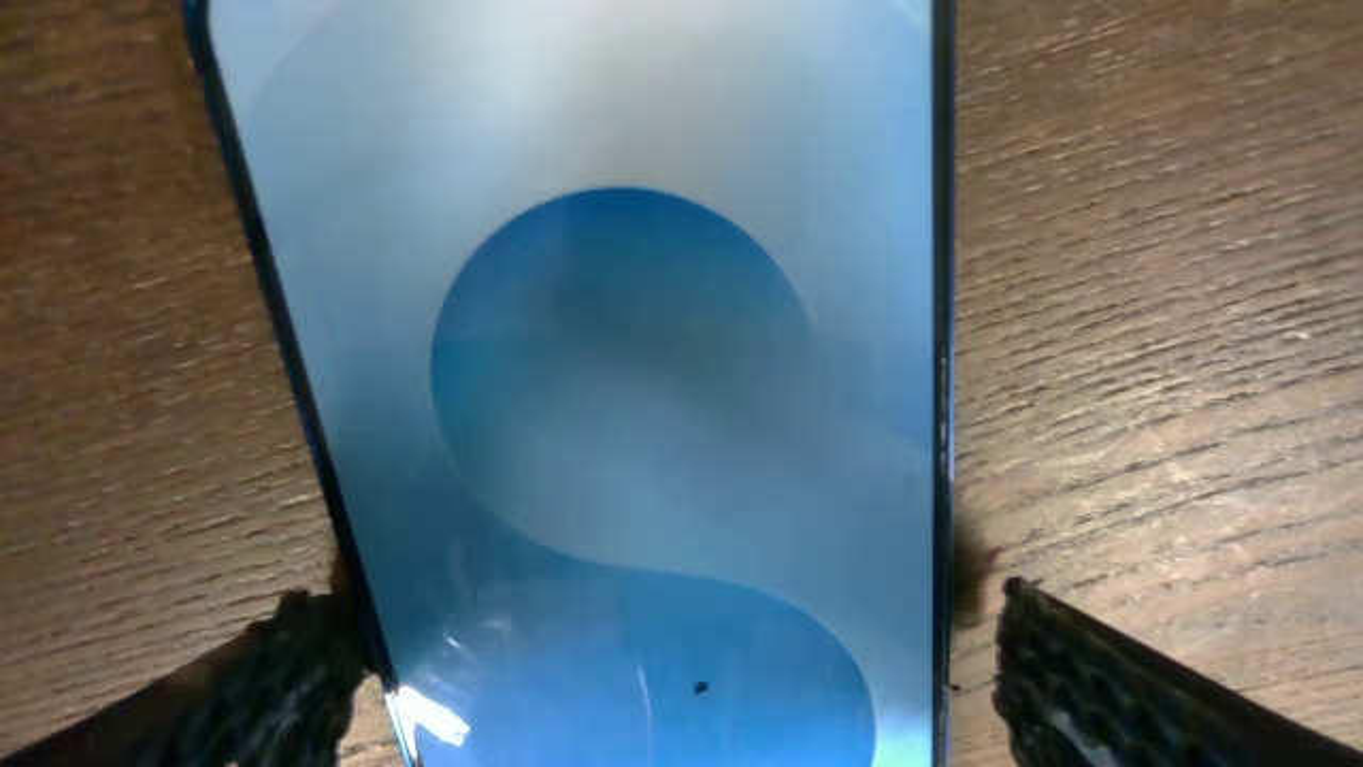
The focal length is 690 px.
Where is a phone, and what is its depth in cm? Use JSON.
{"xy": [593, 201], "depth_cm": 7.5}
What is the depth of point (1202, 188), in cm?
8.6
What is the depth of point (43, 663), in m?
0.101
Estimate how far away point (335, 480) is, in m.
0.086
